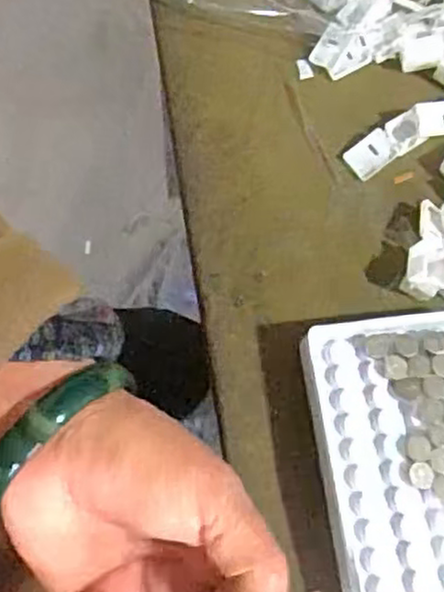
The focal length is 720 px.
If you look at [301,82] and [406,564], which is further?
[301,82]

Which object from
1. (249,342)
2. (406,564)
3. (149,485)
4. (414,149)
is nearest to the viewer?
(149,485)

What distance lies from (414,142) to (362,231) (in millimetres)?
64

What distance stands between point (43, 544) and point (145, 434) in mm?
54

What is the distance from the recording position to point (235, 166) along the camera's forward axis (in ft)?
1.313

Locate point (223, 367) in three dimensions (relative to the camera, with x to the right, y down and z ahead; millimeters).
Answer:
(1, 35, 354)

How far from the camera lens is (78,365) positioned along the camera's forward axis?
0.269 meters

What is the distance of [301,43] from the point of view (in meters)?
0.421

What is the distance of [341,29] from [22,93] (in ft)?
3.087

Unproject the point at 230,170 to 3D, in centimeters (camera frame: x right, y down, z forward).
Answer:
(0.5, -7.0, 39.9)

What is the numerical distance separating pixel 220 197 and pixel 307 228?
0.164 ft

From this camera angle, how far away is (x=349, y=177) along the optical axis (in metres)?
0.399

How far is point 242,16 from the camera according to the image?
421mm

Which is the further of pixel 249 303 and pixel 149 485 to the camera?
pixel 249 303

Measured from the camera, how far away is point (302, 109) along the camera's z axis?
0.419 m

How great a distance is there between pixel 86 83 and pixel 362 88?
89.4cm

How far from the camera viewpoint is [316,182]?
397 mm

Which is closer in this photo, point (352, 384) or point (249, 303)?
point (352, 384)

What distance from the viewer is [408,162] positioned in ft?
1.320

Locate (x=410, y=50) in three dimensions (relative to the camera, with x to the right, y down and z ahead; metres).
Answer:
(0.112, -0.146, 0.418)

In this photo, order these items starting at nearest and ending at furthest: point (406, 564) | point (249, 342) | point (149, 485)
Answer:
point (149, 485) → point (406, 564) → point (249, 342)

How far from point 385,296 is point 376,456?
9.0cm

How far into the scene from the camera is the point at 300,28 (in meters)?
0.425
